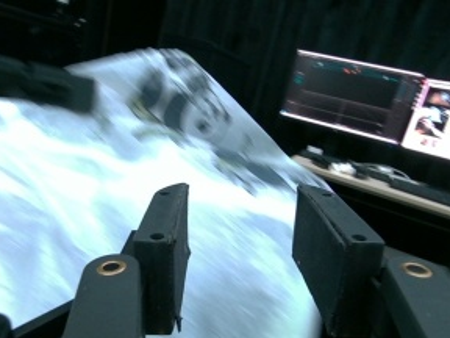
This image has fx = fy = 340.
Operator: Hey, how wide's the monitor at pixel (349, 96)?
(A) 0.18 m
(B) 0.34 m
Robot: (B)
Operator: What's the camera's distance to the monitor at pixel (349, 96)?
(A) 3.26 m
(B) 0.88 m
(C) 1.69 m
(D) 0.46 m
Robot: (C)
Operator: How long is the monitor at pixel (349, 96), as best you can tell?
(A) 1.21 m
(B) 0.60 m
Robot: (B)
